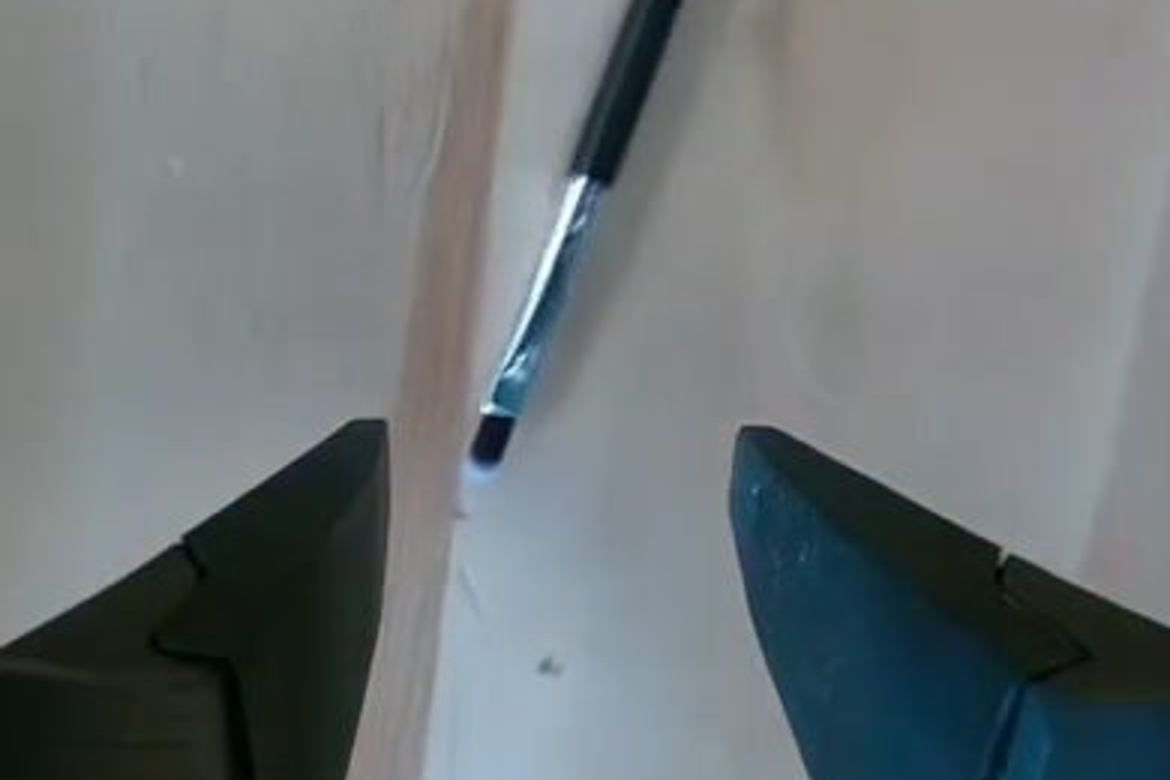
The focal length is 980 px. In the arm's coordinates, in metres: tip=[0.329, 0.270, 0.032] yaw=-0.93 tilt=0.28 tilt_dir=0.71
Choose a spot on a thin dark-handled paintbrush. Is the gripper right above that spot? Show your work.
Thin dark-handled paintbrush: pixel (643, 37)
Where the gripper would land: (568, 461)
Offset right in the image ≈ 0.008 m
Offset up in the image ≈ 0.051 m
Image right, in the arm's axes = (cos(yaw), sin(yaw)) = (cos(-0.93), sin(-0.93)) = (0.598, -0.802)
Image up, in the arm's axes = (-sin(yaw), cos(yaw)) = (0.802, 0.598)
Move = offset right * image right + offset up * image up = 0.008 * (0.598, -0.802) + 0.051 * (0.802, 0.598) = (0.046, 0.024) m
Goal = tip + move = (0.329, 0.270) + (0.046, 0.024) = (0.375, 0.294) m
Length of the move = sqrt(0.046^2 + 0.024^2) = 0.052 m
Lined up (within 0.02 m)? 0.052 >= 0.02, so no
